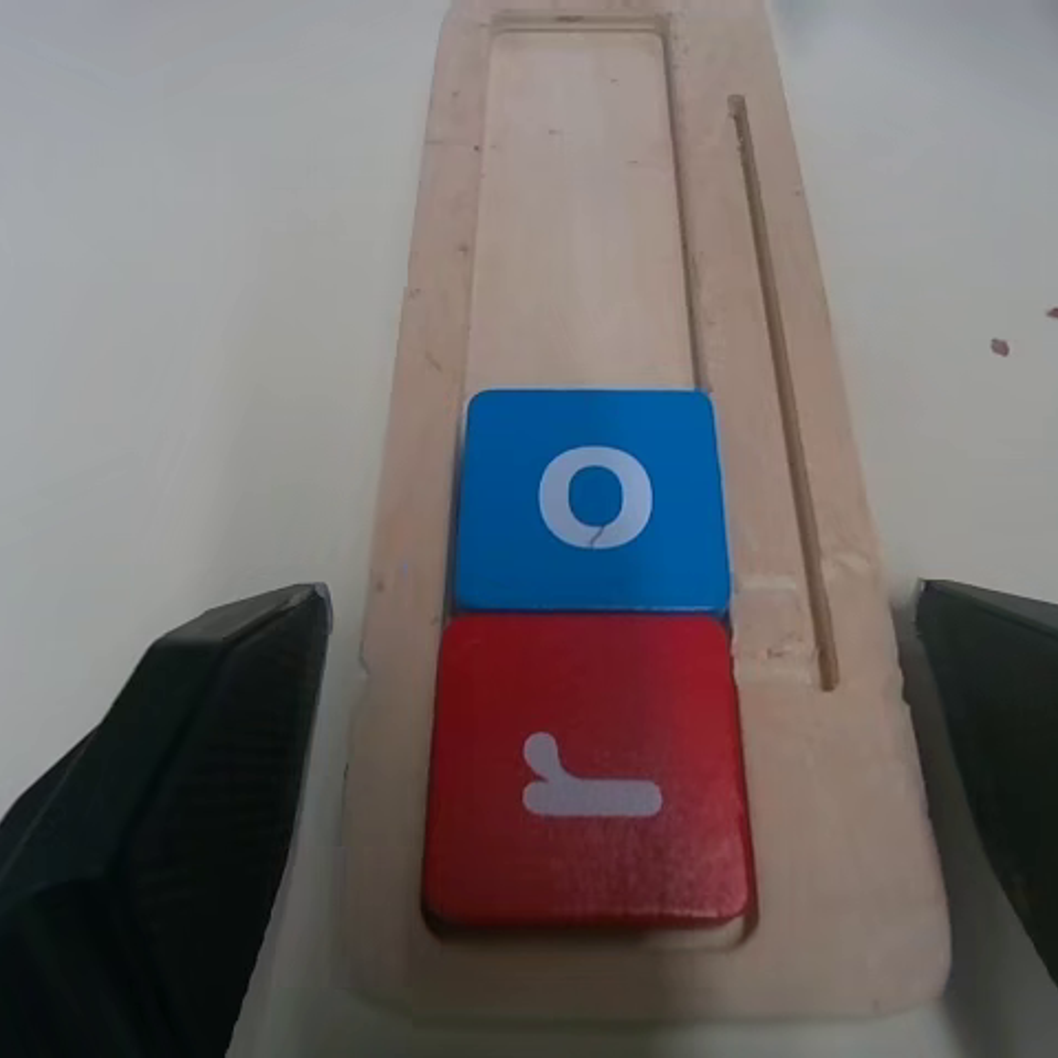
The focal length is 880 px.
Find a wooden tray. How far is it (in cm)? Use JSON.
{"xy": [613, 236], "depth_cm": 13.1}
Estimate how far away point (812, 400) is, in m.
0.112
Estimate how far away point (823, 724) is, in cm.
9.0
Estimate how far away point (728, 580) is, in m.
0.094
